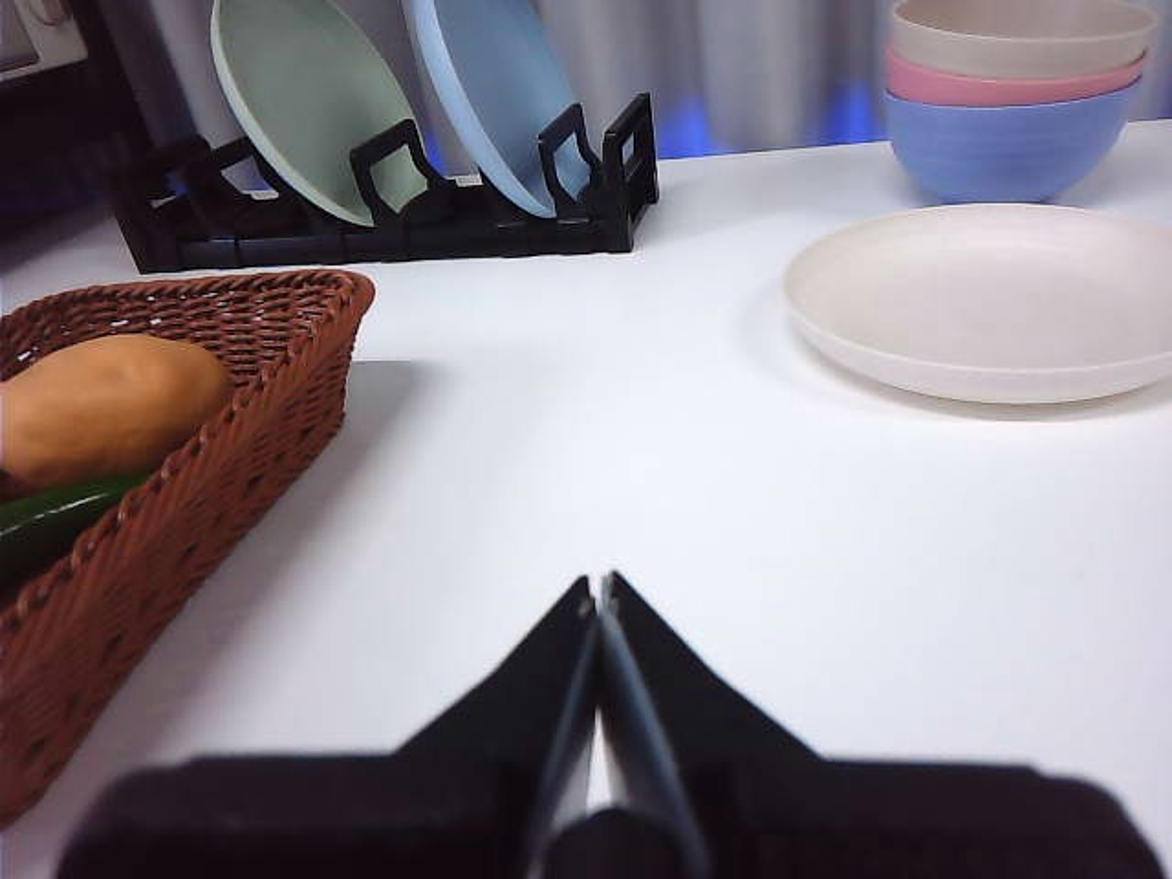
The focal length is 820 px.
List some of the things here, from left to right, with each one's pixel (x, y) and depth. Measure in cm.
- green cucumber: [37, 530]; 30.8 cm
- brown wicker basket: [72, 632]; 22.9 cm
- orange sweet potato: [99, 407]; 32.1 cm
- black dish rack: [174, 209]; 68.0 cm
- green plate: [306, 86]; 62.5 cm
- blue plate: [493, 66]; 59.8 cm
- gray curtain: [722, 75]; 73.6 cm
- pink bowl: [907, 81]; 50.7 cm
- white plate: [962, 303]; 43.3 cm
- blue bowl: [1030, 152]; 49.1 cm

